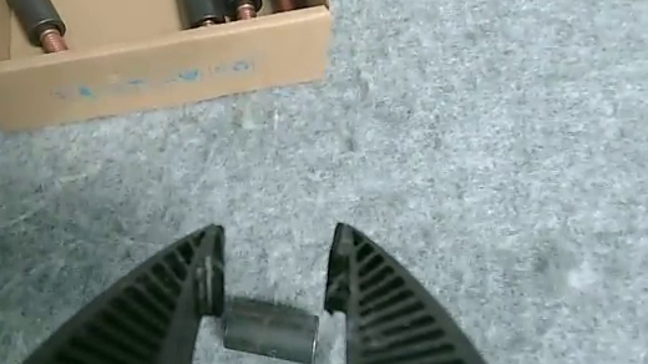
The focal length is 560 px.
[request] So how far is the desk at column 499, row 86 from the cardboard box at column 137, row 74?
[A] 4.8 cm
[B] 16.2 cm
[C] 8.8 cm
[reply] B
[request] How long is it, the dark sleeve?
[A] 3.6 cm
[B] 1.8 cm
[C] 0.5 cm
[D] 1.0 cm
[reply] A
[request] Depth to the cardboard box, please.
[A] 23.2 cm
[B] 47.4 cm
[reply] A
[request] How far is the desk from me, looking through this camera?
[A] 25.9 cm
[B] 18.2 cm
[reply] A
